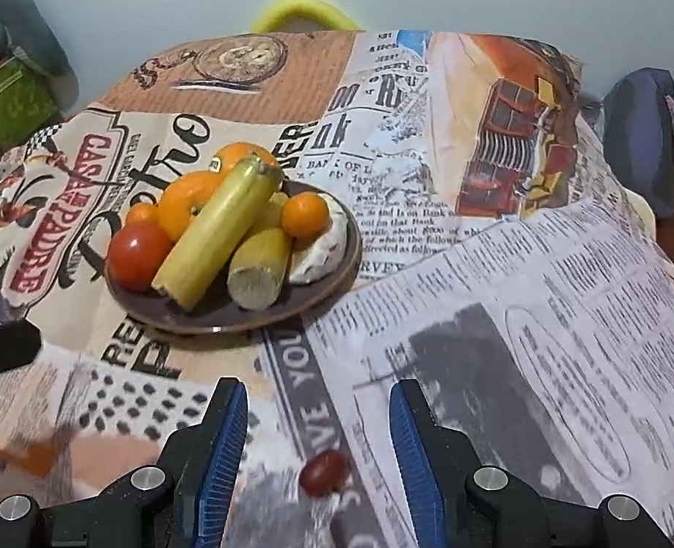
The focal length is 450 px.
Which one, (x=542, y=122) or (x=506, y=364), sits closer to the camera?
(x=506, y=364)

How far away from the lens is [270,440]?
0.775ft

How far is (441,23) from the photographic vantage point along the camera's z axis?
3.828 ft

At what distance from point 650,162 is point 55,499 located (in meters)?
1.437

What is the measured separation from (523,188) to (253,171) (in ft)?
0.767

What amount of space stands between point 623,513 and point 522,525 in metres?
0.023

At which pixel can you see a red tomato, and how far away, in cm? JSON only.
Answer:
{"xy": [137, 252], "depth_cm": 28.6}

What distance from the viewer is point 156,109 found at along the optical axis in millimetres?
524

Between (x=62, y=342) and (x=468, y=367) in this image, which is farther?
(x=62, y=342)

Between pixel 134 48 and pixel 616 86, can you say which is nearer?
pixel 616 86

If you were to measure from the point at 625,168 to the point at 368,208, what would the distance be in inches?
43.90

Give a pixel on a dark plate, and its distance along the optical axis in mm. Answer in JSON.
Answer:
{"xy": [328, 282], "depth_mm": 303}

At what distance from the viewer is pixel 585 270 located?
0.296m

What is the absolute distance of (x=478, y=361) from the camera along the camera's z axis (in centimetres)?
25.9

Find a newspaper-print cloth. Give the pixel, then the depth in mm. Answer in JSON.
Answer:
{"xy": [548, 311], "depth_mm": 277}

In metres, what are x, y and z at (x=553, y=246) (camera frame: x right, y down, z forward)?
(0.162, -0.021, 0.313)

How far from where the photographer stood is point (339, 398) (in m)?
0.255

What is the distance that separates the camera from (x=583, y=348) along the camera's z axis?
0.843 ft

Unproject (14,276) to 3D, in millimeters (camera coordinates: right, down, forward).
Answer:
(-298, 1, 344)

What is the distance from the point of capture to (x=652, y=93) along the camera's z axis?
1.005 metres
